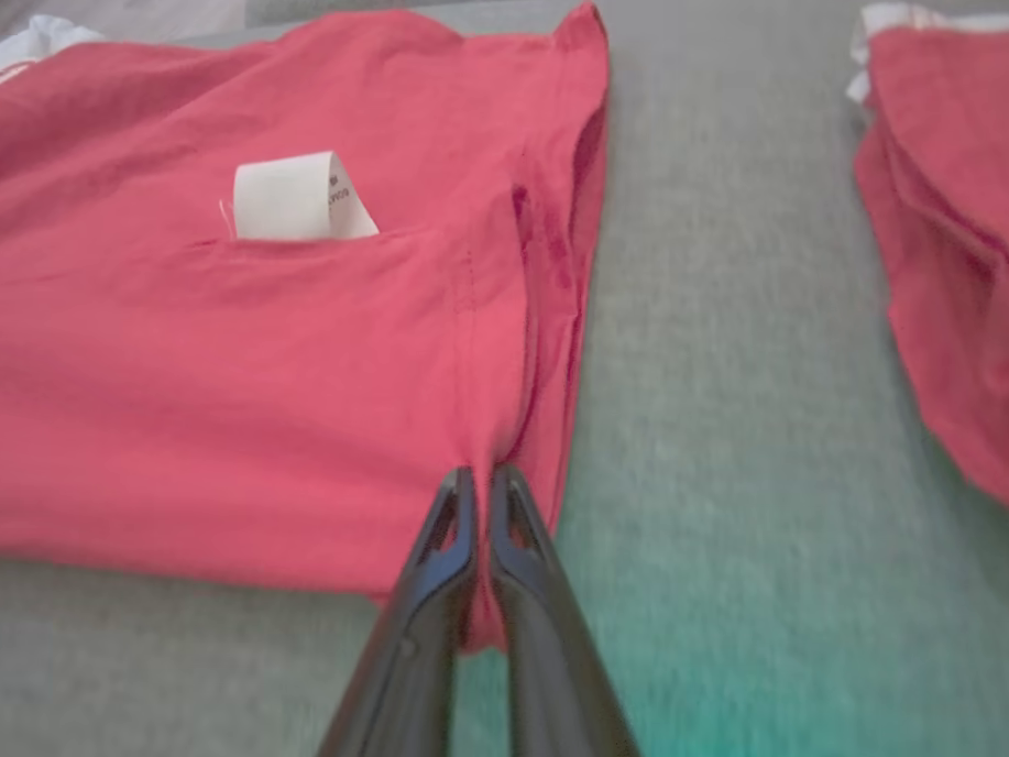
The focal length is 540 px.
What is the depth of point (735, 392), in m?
0.12
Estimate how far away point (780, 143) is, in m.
0.16
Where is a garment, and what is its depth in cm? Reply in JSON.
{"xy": [101, 386], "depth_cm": 13.6}
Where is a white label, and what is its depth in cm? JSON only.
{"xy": [296, 201], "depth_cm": 13.9}
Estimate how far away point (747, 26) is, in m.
0.20
